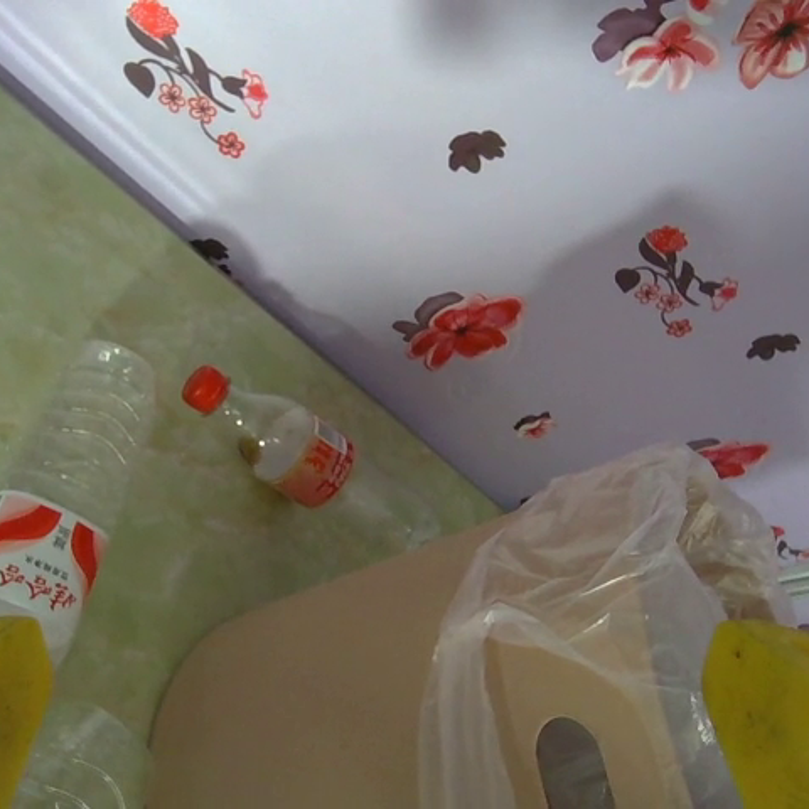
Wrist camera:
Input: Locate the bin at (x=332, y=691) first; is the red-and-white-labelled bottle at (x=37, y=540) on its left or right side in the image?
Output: Left.
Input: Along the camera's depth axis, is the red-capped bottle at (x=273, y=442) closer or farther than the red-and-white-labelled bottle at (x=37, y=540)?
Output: Farther.
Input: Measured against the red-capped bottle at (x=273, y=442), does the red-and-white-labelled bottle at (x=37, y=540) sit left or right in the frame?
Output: Left.
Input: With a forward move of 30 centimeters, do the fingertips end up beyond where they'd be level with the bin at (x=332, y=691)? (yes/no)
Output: Yes.
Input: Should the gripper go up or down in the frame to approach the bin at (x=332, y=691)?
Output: Down.
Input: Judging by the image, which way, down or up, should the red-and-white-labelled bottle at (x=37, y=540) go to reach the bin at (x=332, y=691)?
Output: Down.
